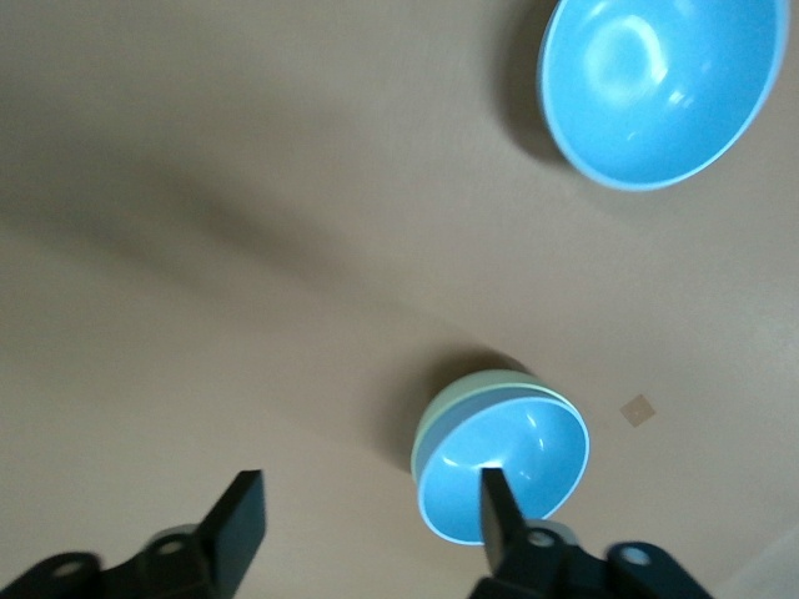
(1) Which vertical adjustment, up or down in the camera picture, aims the jaws straight at the bowl seen at (653,86)? Answer in a sentence.
Solution: Pointing the TCP at the bowl seen at (653,86) means moving it in the image up.
(2) How big is the sideways gap from the hand to the bowl seen at (653,86), and which way, in m? Answer in a sentence.
Solution: Taken left-right from the claw, the bowl seen at (653,86) is located 0.166 m right.
(3) how far ahead along the gripper direction is the bowl seen at (653,86)
Measure in m. Answer in a sentence.
Solution: The fingertips would draw level with the bowl seen at (653,86) after a forward move of 0.152 m.
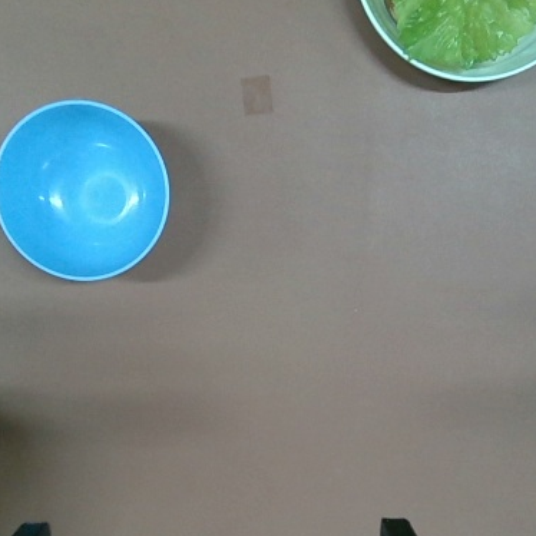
(4) Which vertical adjustment, up or down in the camera picture, aims the jaws straight at the bowl seen at (79,179)? Answer in a sentence.
Solution: Pointing the TCP at the bowl seen at (79,179) means moving it in the image up.
(5) How big is the sideways gap from the hand to the bowl seen at (79,179), and which way, in m? Answer in a sentence.
Solution: Taken left-right from the claw, the bowl seen at (79,179) is located 0.136 m left.
(6) how far ahead along the gripper direction is the bowl seen at (79,179)
Measure in m. Answer in a sentence.
Solution: The fingertips would draw level with the bowl seen at (79,179) after a forward move of 0.315 m.
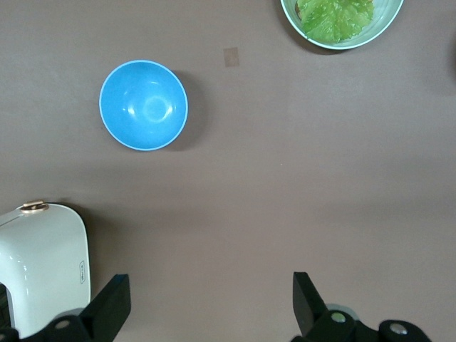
(7) Which vertical adjustment, up or down in the camera picture, aims the jaws straight at the bowl seen at (143,96)? Answer in a sentence.
Solution: Pointing the TCP at the bowl seen at (143,96) means moving it in the image up.
(8) How big is the sideways gap from the hand to the bowl seen at (143,96), and which way, in m? Answer in a sentence.
Solution: Taken left-right from the claw, the bowl seen at (143,96) is located 0.135 m left.
(9) how far ahead along the gripper direction is the bowl seen at (143,96)
Measure in m. Answer in a sentence.
Solution: The fingertips would draw level with the bowl seen at (143,96) after a forward move of 0.311 m.
